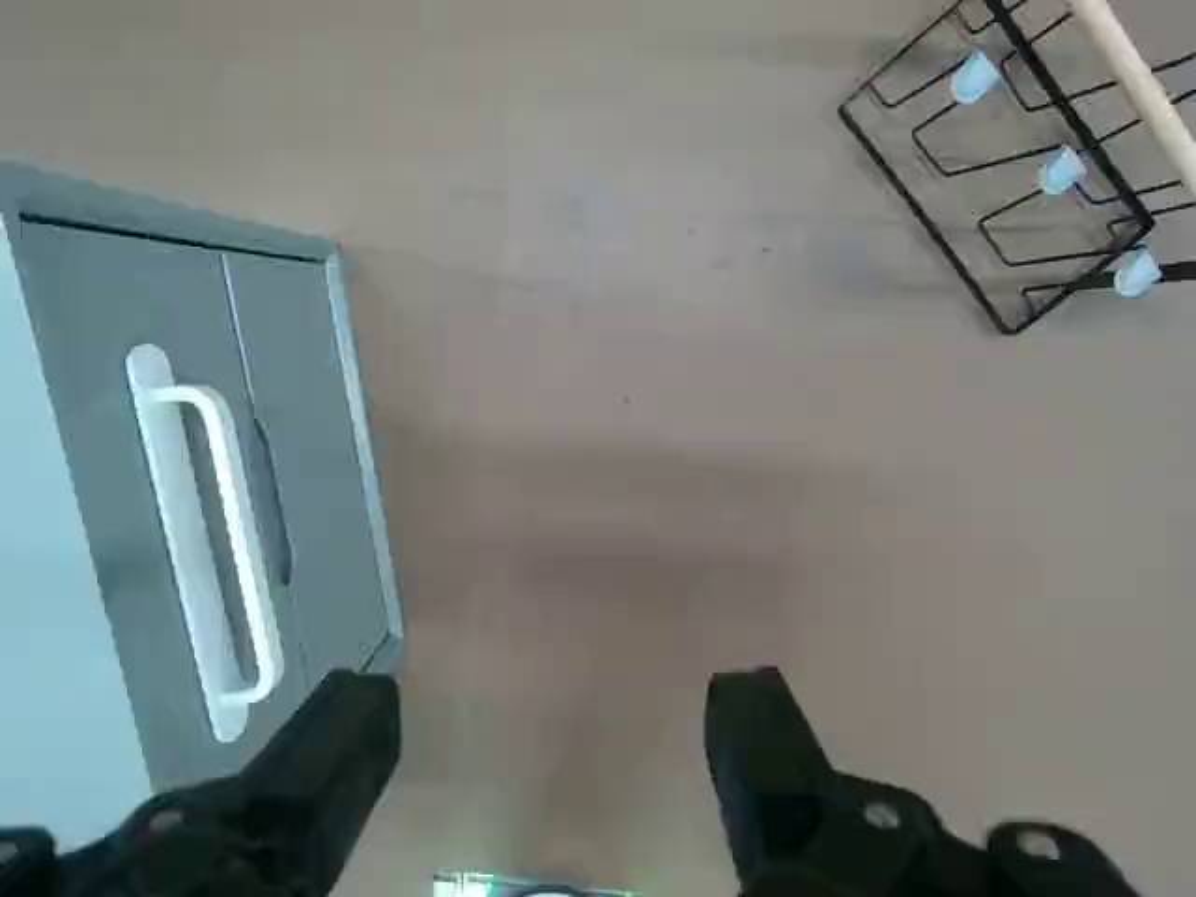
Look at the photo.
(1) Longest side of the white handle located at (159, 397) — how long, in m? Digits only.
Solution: 0.166
